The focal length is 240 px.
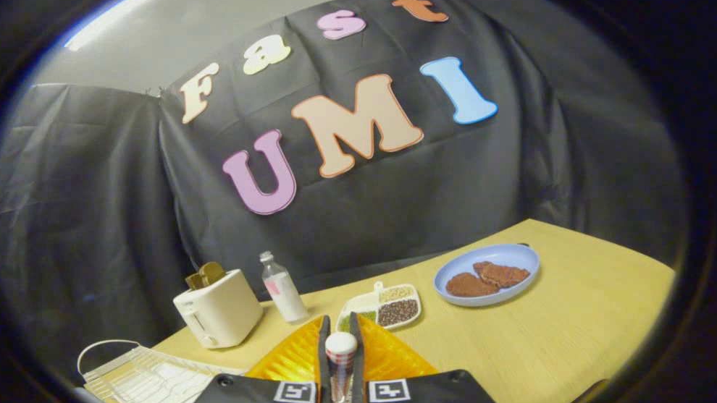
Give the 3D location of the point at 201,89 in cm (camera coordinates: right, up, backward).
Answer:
(-74.2, 66.2, -84.5)

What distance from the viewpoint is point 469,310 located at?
0.314 m

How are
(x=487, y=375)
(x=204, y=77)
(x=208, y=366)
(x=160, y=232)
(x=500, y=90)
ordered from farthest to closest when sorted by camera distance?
(x=204, y=77)
(x=160, y=232)
(x=500, y=90)
(x=208, y=366)
(x=487, y=375)

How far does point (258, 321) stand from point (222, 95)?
1.025m

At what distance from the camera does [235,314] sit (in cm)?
42.9

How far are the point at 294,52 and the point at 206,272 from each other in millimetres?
971

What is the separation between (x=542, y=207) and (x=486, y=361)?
65.0cm

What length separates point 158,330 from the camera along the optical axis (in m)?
0.477

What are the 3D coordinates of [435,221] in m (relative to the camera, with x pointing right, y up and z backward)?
(0.248, -0.068, -0.732)

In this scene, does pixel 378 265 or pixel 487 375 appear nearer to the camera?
pixel 487 375

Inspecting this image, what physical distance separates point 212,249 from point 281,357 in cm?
95.2

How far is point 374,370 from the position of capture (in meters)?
0.073

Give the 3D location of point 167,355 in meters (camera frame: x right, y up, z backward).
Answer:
(-0.461, -0.413, -0.300)

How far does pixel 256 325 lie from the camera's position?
1.571 feet

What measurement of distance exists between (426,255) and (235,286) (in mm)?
592

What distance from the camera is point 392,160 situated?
740 millimetres

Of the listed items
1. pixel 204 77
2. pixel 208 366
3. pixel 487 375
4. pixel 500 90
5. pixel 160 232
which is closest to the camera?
pixel 487 375

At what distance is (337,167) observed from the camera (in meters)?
0.774

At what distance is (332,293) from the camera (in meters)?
0.602

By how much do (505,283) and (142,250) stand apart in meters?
1.081

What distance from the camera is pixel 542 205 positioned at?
60.6 cm

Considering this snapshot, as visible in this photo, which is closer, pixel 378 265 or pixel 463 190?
pixel 463 190

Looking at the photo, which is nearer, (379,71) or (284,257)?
(379,71)
